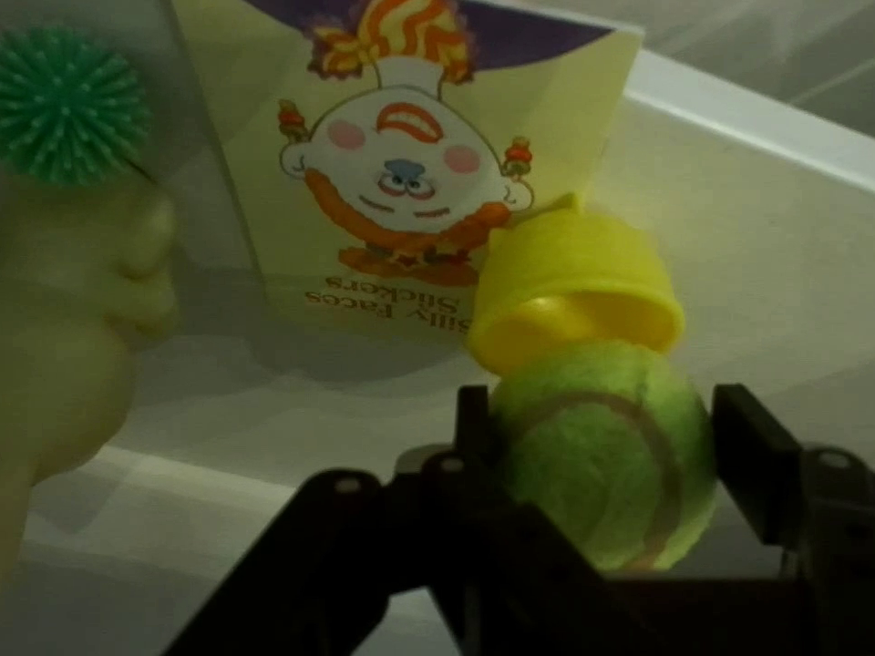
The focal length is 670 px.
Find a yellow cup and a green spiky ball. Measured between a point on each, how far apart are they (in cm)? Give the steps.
Yellow cup: pixel (575, 274), depth ≈ 16.2 cm
Green spiky ball: pixel (60, 105), depth ≈ 15.4 cm
Gap in the image plane ≈ 12.6 cm
Depth gap = 16.2 - 15.4 = 0.8 cm
Total distance = √(gap in the image plane² + depth gap²) = √(12.6² + 0.8²) = 12.6 cm
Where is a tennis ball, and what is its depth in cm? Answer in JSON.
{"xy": [602, 456], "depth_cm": 13.8}
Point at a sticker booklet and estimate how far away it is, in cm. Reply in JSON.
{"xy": [406, 183], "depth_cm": 18.8}
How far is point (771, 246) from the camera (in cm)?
19.3
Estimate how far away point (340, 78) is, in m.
0.159
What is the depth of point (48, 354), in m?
0.172
